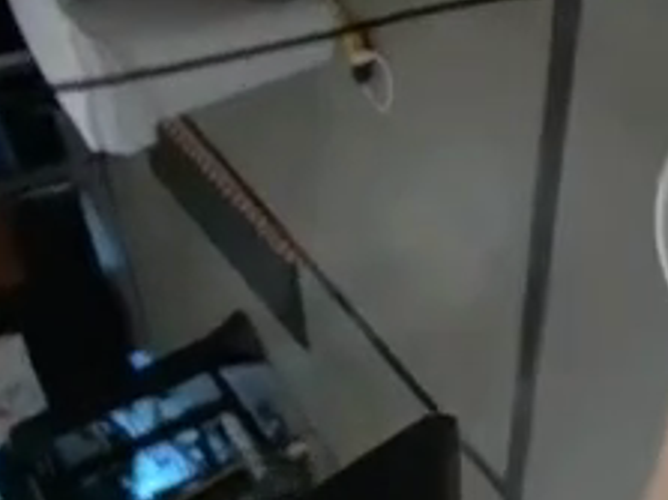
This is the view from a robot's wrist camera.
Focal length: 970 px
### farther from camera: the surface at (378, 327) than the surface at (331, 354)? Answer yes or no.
No

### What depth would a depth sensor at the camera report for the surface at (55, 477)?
12.3 ft

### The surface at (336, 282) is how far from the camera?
9.4 ft

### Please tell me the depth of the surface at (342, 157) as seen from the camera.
8.2 ft

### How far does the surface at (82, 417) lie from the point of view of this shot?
12.4 ft

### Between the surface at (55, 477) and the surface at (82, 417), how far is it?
0.7 ft

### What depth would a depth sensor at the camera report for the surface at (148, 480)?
12.4 ft

